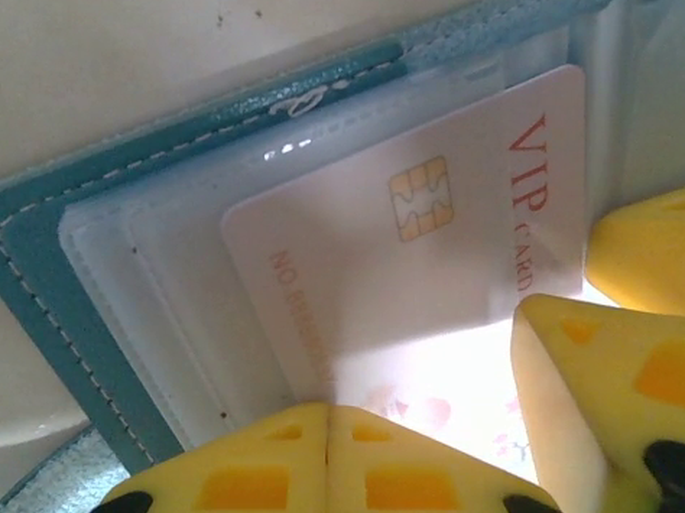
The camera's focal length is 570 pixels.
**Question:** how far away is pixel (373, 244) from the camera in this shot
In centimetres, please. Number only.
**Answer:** 8

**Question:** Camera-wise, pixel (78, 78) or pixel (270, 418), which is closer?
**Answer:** pixel (78, 78)

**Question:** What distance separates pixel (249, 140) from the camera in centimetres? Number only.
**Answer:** 7

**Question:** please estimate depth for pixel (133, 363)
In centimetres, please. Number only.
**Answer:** 8

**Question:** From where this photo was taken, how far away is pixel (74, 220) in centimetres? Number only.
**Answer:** 7

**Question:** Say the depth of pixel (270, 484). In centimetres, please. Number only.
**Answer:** 7

